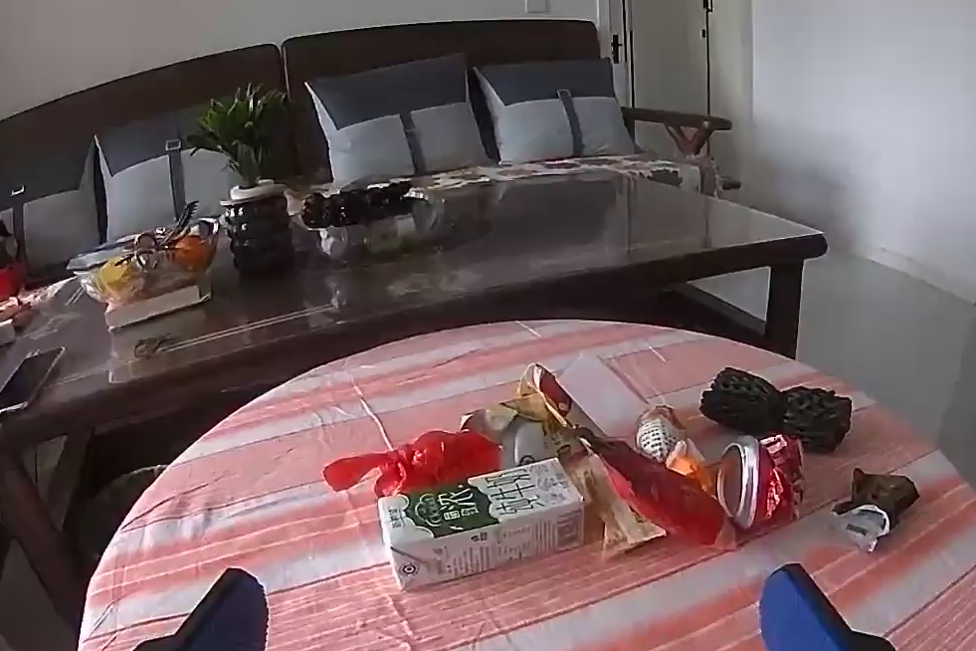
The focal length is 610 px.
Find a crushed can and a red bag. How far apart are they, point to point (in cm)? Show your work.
Crushed can: pixel (765, 477), depth ≈ 34.1 cm
Red bag: pixel (417, 462), depth ≈ 40.7 cm
Offset in the image plane ≈ 21.5 cm
Depth offset = 40.7 - 34.1 = 6.6 cm
Straight-line distance = √(offset in the image plane² + depth offset²) = √(21.5² + 6.6²) = 22.5 cm
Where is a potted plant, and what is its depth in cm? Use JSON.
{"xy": [248, 170], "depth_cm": 79.3}
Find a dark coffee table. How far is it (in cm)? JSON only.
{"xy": [566, 253], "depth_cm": 83.7}
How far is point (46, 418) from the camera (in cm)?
53.5
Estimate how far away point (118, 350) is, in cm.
65.3
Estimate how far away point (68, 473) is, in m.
0.771
